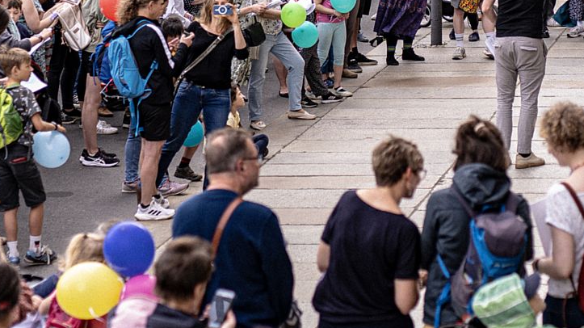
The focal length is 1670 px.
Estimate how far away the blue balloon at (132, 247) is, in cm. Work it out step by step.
Endpoints: (127, 221), (127, 279)
Physical span ≈ 23.3 cm
Apparent span = 279 − 221 = 58 px
Distance = focal length × physical span ÷ apparent span = 1670 × 23.3 ÷ 58 = 670.9 cm
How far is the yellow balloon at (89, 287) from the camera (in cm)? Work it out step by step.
Endpoints: (55, 290), (122, 290)
Physical span ≈ 26.0 cm
Apparent span = 122 − 55 = 67 px
Distance = focal length × physical span ÷ apparent span = 1670 × 26.0 ÷ 67 = 648.1 cm
